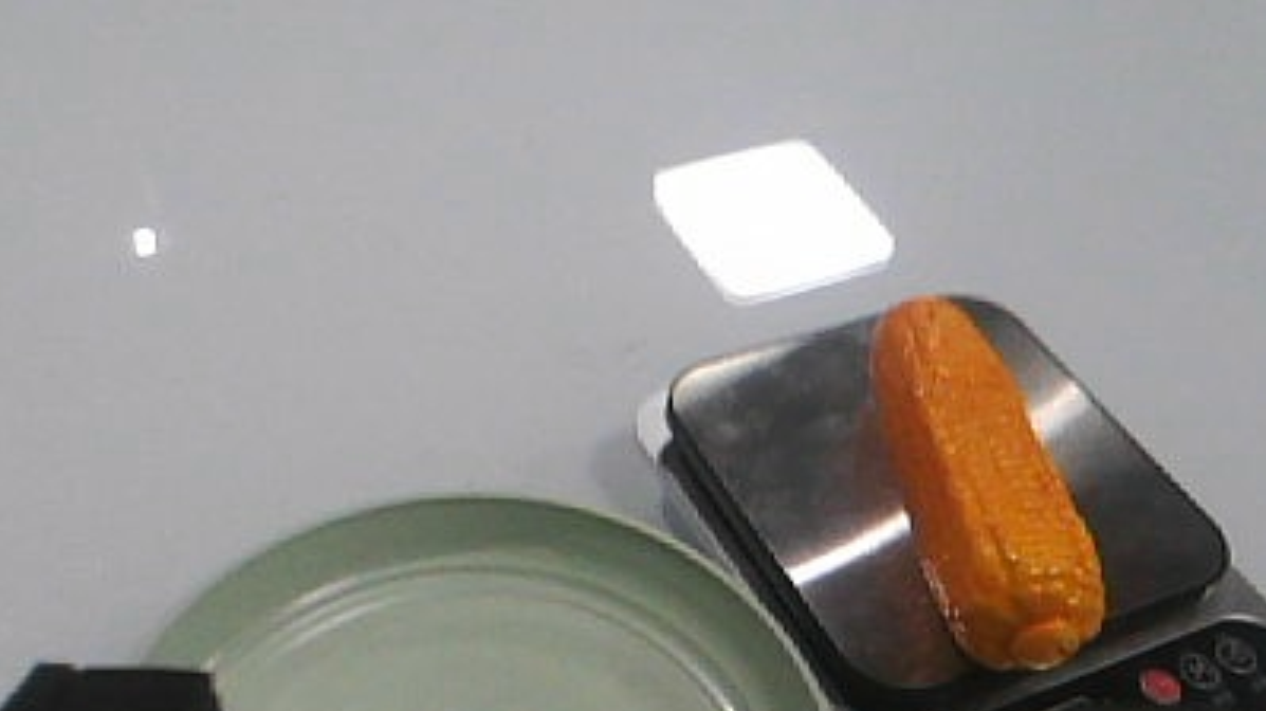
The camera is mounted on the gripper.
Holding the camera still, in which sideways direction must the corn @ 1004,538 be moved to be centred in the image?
Left
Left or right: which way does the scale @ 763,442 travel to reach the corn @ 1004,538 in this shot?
Right
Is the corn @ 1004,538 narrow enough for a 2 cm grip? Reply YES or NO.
NO
